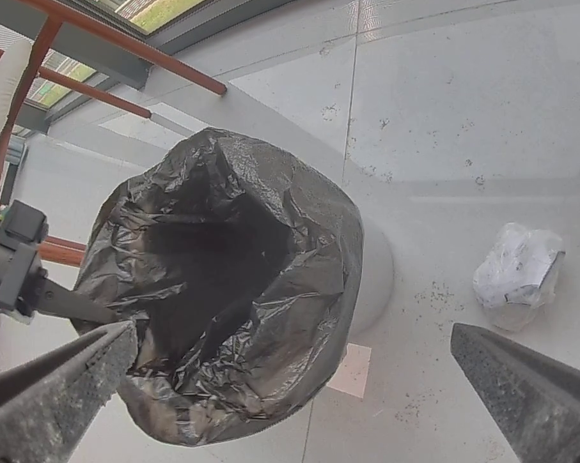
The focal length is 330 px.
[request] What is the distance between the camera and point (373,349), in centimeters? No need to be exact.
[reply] 40 cm
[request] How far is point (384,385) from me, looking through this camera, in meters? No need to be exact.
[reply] 0.38 m
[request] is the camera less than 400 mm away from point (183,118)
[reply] No
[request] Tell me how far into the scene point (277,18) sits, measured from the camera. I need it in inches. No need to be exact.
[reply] 24 in
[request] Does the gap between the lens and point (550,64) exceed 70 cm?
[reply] No
